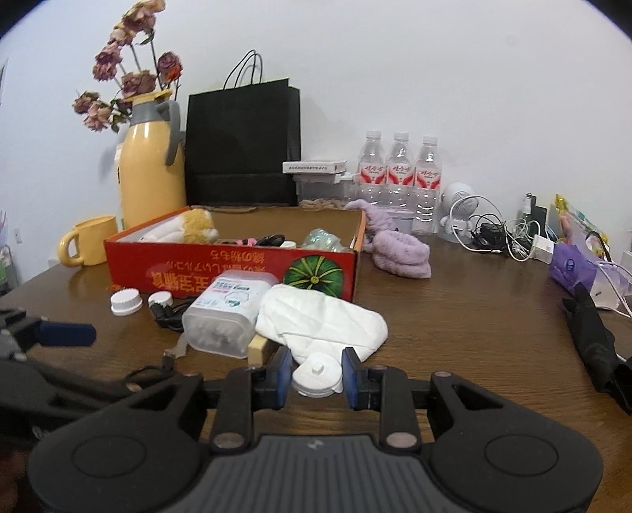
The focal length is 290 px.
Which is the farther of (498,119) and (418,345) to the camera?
(498,119)

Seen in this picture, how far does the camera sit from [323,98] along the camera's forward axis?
1.908ft

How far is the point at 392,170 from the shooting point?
581 mm

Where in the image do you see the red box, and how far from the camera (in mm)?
[233,264], 288 mm

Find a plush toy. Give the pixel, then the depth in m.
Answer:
(190,231), 0.347 m

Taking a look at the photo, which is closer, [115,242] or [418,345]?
[418,345]

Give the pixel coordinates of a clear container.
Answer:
(225, 316)

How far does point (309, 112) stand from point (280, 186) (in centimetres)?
21.2

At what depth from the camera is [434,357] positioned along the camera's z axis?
239mm

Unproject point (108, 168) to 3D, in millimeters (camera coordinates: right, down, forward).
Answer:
(-682, -382, 733)

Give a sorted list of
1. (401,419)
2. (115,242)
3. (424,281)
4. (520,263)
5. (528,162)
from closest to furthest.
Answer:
(401,419) → (115,242) → (424,281) → (520,263) → (528,162)

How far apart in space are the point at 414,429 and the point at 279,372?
0.189 feet

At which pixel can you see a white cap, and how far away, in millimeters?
[317, 375], 137 millimeters

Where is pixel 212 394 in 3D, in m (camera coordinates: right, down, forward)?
(-0.034, 0.036, 0.087)

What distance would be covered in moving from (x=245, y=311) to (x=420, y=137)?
58.2 centimetres

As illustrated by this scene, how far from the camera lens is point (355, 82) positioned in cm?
55.2

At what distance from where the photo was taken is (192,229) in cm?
34.9

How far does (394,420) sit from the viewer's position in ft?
0.213

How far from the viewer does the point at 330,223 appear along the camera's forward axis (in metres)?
0.480

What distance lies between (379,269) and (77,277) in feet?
1.664

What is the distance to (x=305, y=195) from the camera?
0.565 meters
